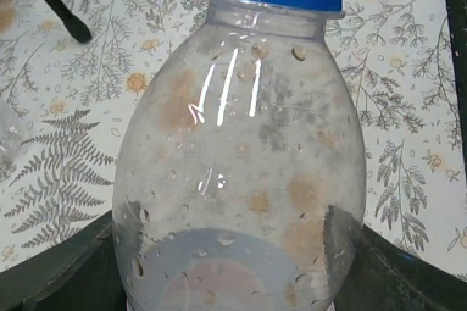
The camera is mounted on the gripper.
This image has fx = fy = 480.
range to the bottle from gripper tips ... 6 cm
